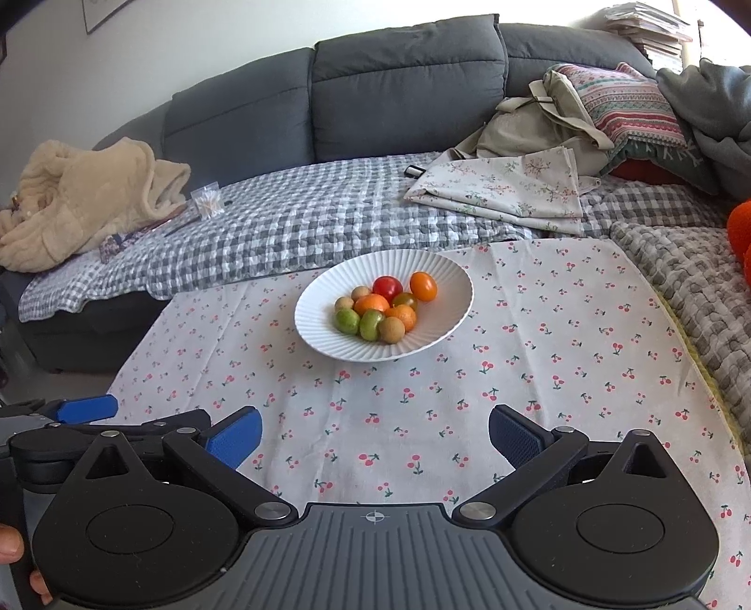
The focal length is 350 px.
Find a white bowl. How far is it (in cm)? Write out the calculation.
Location: (441, 277)
Edges: (294, 320), (473, 292)
Size in pixels = sqrt((473 - 294)^2 + (320 - 292)^2) = 181 px
Real size ≈ 21.1 cm
Depth = focal length * real size / size in pixels = 350 * 21.1 / 181 = 40.8 cm
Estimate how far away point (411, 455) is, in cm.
29.1
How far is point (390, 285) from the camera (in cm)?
43.6
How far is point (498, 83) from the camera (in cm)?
76.6
